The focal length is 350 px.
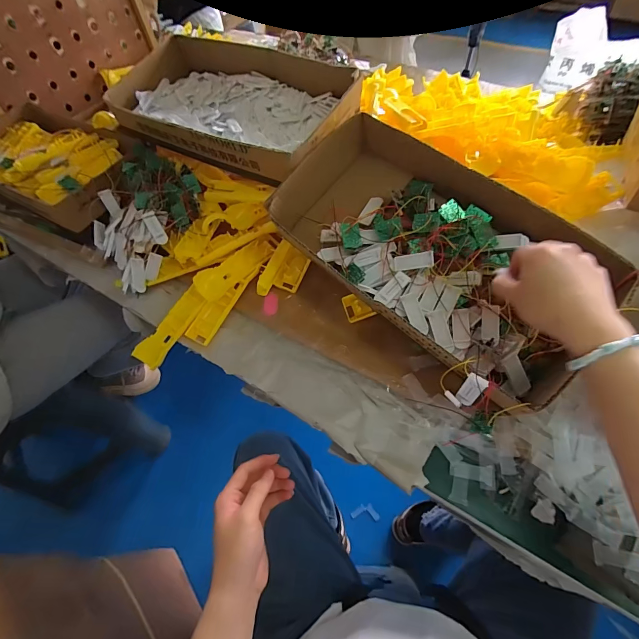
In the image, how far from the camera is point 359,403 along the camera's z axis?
47.7 cm

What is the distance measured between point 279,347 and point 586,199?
18.85 inches

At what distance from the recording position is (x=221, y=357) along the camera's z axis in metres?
0.531

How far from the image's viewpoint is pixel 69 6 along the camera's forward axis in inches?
33.81

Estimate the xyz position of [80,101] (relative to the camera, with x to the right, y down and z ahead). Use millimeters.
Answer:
(-657, -597, 955)

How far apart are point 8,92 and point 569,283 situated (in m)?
1.202

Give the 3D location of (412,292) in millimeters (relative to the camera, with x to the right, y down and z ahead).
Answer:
(123, -36, 460)

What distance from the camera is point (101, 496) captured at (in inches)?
45.49

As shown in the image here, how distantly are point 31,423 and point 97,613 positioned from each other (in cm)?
56.9

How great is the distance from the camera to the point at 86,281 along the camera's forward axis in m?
0.651

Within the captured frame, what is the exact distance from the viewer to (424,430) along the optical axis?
0.448 meters

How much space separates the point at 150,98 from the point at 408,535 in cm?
120.0

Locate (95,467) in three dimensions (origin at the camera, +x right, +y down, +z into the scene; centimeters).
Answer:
(-72.5, 47.7, 112.3)

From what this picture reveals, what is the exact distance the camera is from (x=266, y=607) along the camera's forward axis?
44.8 centimetres

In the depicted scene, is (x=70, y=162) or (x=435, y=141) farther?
(x=70, y=162)

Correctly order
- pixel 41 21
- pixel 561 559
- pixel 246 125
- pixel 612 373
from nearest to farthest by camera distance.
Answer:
1. pixel 612 373
2. pixel 561 559
3. pixel 246 125
4. pixel 41 21

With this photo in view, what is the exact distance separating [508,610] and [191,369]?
1099mm

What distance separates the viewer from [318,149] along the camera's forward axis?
1.674 feet

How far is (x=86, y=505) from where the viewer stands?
1.119 meters

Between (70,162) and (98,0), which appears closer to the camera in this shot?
(70,162)

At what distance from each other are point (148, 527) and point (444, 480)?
123.9 centimetres

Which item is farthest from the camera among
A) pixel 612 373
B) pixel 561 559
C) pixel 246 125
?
pixel 246 125

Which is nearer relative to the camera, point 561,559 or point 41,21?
point 561,559
